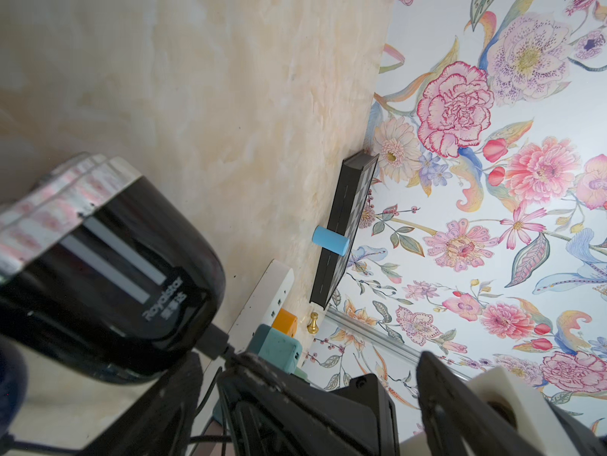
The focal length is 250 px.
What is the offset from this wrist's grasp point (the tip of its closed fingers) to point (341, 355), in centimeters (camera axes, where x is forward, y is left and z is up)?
(83.5, -13.5, -38.3)

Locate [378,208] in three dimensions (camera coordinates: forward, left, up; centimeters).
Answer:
(66.8, -19.6, 4.9)

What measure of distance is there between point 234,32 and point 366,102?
376 millimetres

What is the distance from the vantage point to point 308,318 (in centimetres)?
64.4

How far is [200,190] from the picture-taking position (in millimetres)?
158

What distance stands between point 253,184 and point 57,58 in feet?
0.442

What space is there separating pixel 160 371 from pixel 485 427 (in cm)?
9.2

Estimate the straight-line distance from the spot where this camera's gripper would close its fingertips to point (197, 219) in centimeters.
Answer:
11.1

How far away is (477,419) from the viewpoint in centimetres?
6.4

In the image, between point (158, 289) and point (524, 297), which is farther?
point (524, 297)

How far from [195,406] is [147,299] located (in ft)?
0.151

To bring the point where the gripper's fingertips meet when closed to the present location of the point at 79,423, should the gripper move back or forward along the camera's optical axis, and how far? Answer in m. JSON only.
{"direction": "forward", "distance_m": 0.041}

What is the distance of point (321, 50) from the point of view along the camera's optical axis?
0.240m

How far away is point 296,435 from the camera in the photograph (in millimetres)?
95

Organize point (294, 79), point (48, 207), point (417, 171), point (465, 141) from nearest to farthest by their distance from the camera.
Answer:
point (48, 207), point (294, 79), point (465, 141), point (417, 171)

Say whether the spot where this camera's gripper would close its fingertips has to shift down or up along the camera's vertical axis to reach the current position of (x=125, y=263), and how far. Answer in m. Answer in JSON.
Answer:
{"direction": "up", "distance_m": 0.039}

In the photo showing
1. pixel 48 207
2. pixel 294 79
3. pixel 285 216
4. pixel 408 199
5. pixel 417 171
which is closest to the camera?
pixel 48 207

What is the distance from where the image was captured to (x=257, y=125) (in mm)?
188

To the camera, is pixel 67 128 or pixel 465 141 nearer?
pixel 67 128

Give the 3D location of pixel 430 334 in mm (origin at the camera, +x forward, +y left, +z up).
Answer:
(844, -421, -328)

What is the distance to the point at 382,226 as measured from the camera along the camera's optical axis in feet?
2.280

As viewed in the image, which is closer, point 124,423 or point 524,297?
point 124,423

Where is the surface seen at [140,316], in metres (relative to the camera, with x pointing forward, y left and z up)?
(0.075, 0.046, -0.024)

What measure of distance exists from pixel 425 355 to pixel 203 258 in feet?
0.276

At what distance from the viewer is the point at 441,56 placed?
435mm

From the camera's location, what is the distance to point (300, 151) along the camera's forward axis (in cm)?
27.1

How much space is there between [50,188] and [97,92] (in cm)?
5.0
